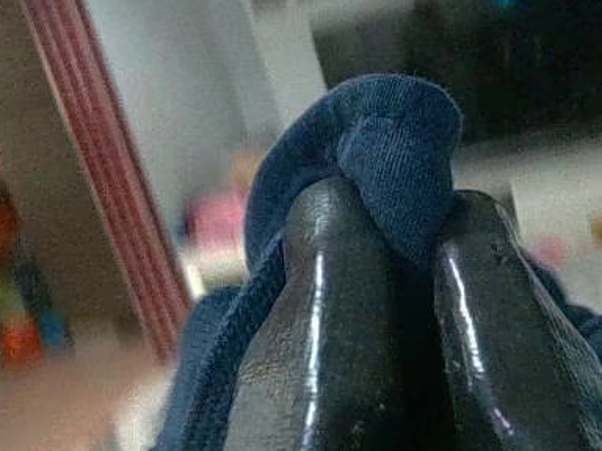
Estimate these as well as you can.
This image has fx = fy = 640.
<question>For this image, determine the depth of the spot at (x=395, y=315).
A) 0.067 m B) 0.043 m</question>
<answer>A</answer>
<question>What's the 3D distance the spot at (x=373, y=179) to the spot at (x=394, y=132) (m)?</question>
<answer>0.007 m.</answer>
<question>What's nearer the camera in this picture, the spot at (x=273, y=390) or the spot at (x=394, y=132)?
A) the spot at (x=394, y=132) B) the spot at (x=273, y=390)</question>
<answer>B</answer>
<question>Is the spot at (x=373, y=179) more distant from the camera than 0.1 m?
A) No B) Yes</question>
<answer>A</answer>
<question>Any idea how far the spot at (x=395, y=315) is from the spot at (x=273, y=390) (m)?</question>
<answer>0.015 m.</answer>
